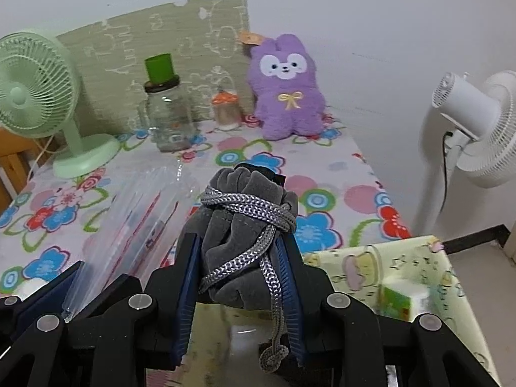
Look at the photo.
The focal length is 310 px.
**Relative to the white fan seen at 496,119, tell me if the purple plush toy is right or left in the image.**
Left.

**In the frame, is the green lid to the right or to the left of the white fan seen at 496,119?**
Left.

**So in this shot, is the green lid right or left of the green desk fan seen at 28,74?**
Right.

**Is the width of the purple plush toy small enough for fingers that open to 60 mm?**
No.

